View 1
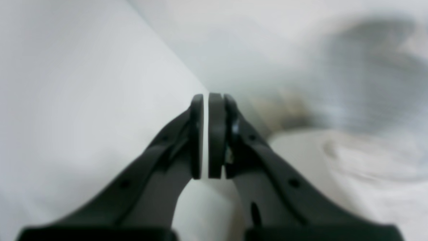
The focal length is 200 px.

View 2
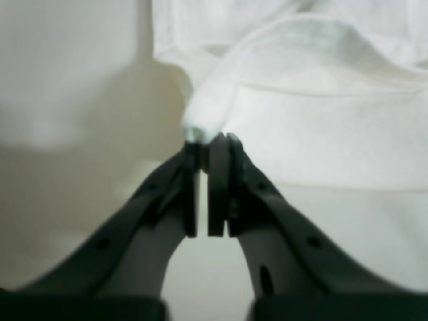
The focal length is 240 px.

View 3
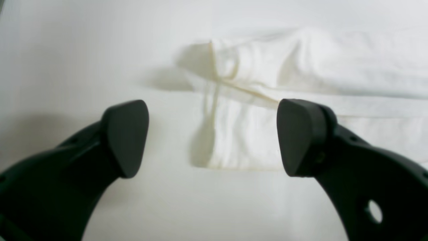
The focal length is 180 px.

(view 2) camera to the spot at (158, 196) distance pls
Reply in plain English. Around 7.9 centimetres.
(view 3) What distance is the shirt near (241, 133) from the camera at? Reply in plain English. I'd say 20.5 centimetres.
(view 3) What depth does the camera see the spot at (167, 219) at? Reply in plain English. It's roughly 20.4 centimetres from the lens.
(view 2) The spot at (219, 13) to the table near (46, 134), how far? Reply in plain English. The distance is about 19.2 centimetres.
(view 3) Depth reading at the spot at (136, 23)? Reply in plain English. The camera is 19.9 centimetres from the spot at (136, 23).
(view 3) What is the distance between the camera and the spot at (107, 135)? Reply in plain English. Depth: 6.9 centimetres.
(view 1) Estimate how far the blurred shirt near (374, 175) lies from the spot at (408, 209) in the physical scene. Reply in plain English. approx 10.1 centimetres
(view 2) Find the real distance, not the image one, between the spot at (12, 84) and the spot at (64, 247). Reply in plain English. Best guess: 16.7 centimetres.
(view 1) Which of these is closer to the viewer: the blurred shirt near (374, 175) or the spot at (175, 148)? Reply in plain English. The spot at (175, 148), it seems.
